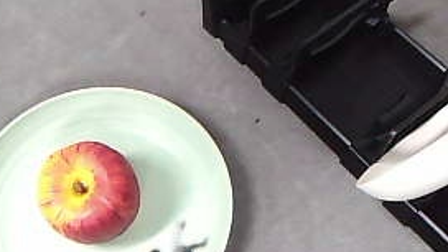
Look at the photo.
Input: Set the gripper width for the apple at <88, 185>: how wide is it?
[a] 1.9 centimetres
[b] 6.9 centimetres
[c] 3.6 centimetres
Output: [b]
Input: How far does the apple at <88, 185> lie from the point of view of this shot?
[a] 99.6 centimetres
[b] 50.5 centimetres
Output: [b]
